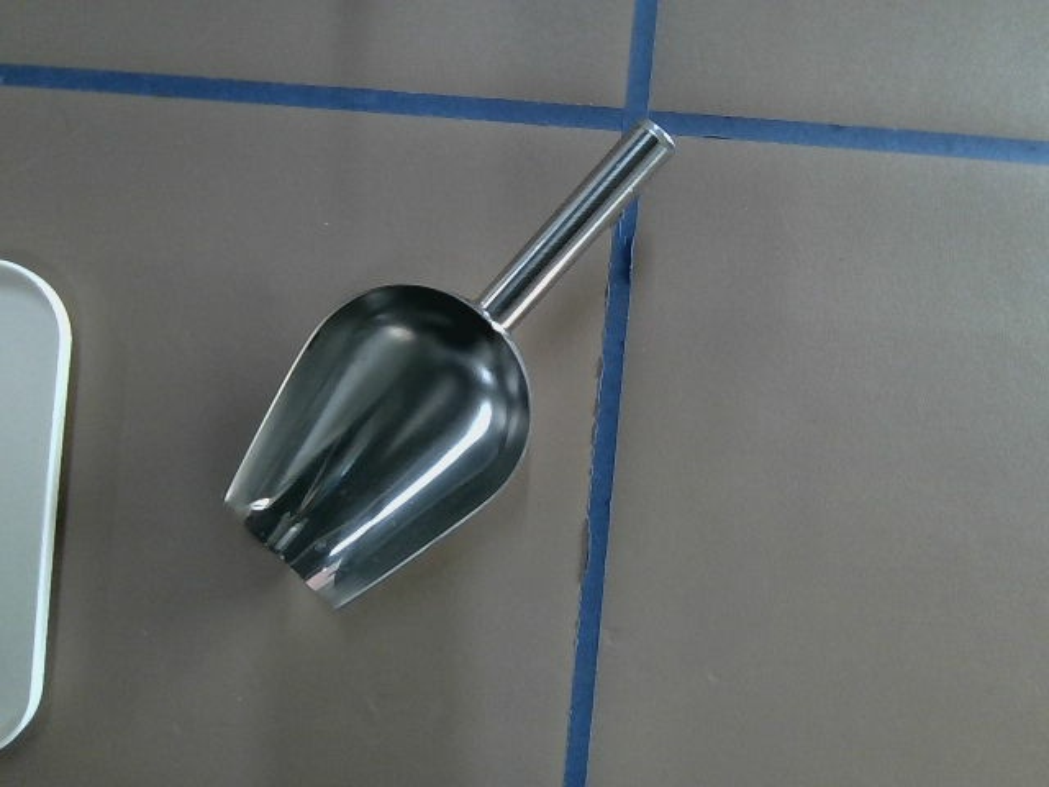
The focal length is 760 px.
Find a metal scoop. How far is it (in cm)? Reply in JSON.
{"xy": [395, 427], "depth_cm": 31.2}
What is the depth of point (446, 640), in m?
0.340
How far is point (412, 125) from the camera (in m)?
0.338
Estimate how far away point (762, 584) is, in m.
0.335
